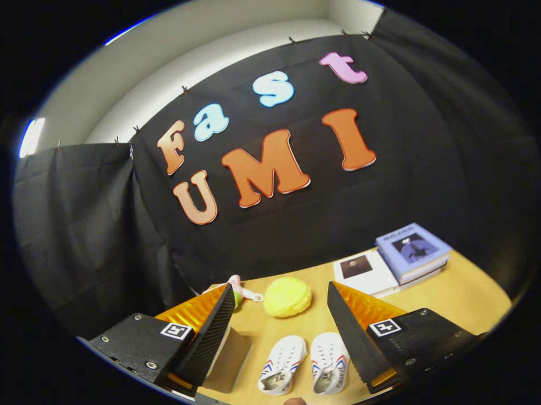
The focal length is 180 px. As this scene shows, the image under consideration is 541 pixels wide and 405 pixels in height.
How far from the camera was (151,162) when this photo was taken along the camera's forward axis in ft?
3.56

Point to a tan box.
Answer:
(228,353)

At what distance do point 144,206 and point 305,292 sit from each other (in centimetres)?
119.5

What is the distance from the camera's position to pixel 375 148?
666mm

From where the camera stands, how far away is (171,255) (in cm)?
110.5

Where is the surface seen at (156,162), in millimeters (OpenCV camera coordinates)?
(-784, -320, 1079)

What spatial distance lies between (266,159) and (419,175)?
70.7 centimetres

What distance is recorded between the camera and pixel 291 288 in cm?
47.2

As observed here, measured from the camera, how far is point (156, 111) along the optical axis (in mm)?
1083

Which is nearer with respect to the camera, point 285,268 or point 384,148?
point 384,148

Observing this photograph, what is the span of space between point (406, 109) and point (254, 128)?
74.8 centimetres

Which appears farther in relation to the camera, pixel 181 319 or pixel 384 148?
pixel 384 148

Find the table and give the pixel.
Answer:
[456,298]

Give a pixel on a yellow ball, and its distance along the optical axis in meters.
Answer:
(287,297), 0.449 meters

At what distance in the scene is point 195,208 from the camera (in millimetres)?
1008

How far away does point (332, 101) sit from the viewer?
26.93 inches

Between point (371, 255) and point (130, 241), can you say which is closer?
point (371, 255)

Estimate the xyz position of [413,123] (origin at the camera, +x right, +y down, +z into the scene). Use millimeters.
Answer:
(642, -429, 577)

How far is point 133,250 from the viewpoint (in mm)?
904

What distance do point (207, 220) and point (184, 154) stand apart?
46.8cm
